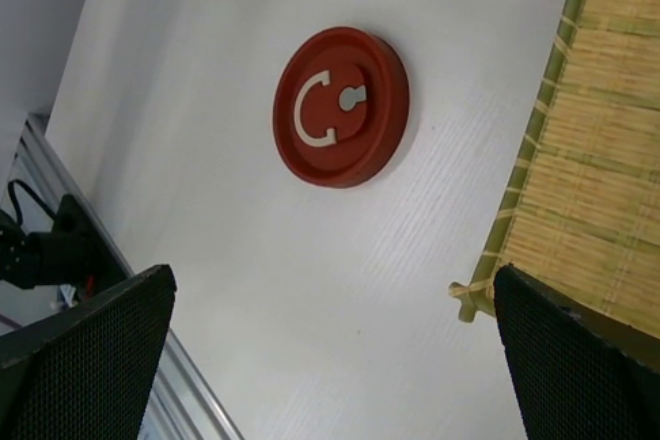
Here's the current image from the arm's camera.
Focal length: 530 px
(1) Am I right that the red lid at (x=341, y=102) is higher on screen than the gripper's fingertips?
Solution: Yes.
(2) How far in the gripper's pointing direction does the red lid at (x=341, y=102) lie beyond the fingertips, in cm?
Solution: The approach-axis offset between the TCP and the red lid at (x=341, y=102) is 21.7 centimetres.
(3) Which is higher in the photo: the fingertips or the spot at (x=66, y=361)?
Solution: The fingertips are higher in the photo.
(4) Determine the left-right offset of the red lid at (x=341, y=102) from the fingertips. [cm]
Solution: The left-right offset of the red lid at (x=341, y=102) with respect to the end effector is 0.3 centimetres to the right.
